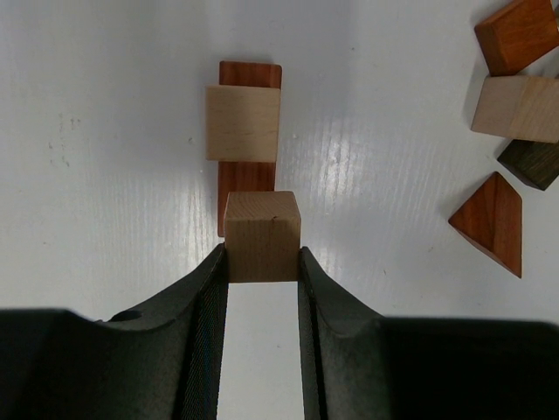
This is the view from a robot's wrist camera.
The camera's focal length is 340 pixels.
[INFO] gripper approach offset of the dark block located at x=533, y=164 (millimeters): 64
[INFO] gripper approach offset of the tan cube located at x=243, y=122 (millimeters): 33
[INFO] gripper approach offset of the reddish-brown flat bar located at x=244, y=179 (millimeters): 43
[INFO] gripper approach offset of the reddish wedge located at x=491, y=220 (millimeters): 37
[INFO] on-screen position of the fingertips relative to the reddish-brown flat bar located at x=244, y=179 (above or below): below
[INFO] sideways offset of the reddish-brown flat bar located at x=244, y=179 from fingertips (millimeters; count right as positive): -12
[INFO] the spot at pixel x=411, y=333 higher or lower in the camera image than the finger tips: lower
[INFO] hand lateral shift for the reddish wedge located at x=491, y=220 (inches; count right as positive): 4.9
